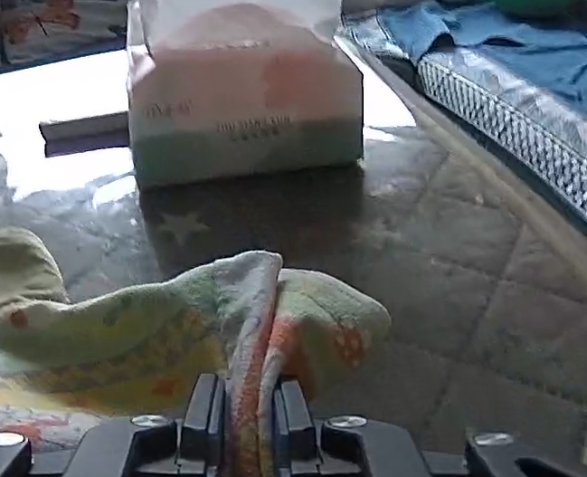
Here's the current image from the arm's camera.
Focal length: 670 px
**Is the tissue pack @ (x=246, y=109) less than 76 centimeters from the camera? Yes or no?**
Yes.

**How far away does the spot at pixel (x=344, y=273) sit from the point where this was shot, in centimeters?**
28.1 centimeters.

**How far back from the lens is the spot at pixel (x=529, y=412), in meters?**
0.212 meters.

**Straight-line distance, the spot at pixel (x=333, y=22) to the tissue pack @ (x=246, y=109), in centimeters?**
8.0 centimeters.

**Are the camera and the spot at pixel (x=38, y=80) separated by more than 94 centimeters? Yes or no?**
No.

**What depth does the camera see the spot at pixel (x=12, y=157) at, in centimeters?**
38.8 centimeters.

